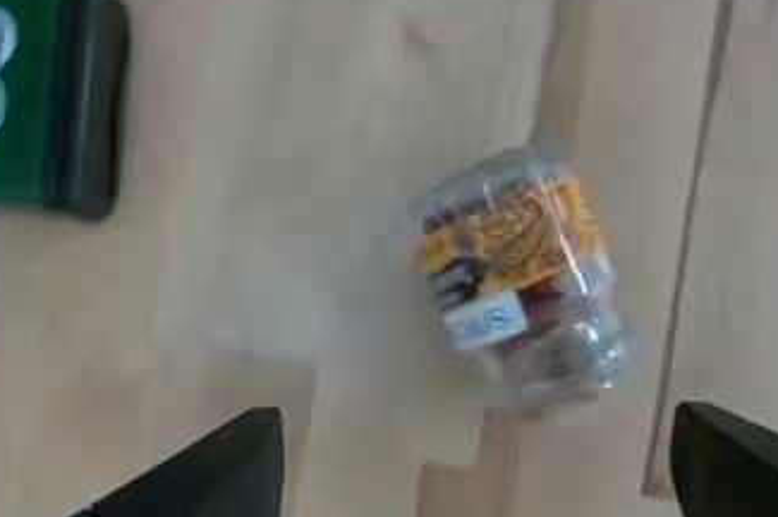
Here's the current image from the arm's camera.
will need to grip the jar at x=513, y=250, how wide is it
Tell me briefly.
Just about 4 centimeters.
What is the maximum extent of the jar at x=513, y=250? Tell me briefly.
Approximately 6 centimeters.
